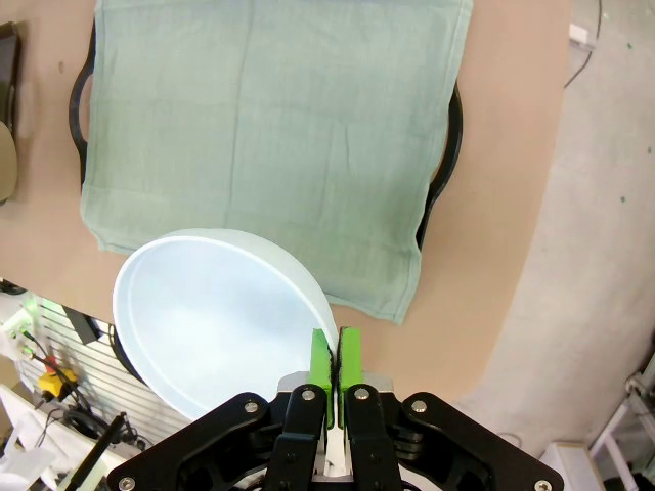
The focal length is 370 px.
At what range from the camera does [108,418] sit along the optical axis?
0.771m

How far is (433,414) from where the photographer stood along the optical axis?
0.314 ft

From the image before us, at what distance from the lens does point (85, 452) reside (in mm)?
767

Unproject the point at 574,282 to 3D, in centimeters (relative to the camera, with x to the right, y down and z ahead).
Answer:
(94.7, 11.5, 123.6)

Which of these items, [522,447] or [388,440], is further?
[522,447]

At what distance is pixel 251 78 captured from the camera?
1.077 ft

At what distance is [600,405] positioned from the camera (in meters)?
1.404

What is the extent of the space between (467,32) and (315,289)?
0.271 metres

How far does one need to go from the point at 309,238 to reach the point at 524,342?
1328 mm

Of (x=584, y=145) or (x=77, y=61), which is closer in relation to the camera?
(x=77, y=61)

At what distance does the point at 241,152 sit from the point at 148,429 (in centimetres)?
74.6

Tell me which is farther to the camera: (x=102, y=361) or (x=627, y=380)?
(x=627, y=380)

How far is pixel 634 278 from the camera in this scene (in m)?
1.186

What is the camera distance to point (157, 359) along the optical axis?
16.7 centimetres

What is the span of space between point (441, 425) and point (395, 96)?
293 millimetres

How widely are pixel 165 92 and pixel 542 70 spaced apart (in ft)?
1.260

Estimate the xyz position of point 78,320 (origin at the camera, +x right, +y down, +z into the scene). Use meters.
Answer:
(-0.538, 0.143, 0.651)

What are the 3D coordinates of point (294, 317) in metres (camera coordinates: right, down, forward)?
(-0.017, 0.029, 0.166)

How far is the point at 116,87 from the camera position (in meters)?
0.341

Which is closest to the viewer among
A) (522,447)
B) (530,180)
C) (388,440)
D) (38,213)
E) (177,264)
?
(388,440)

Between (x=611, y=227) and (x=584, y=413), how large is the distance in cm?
96.4

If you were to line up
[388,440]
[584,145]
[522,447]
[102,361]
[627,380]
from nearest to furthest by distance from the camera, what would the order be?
1. [388,440]
2. [102,361]
3. [584,145]
4. [627,380]
5. [522,447]

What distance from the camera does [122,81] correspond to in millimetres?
339
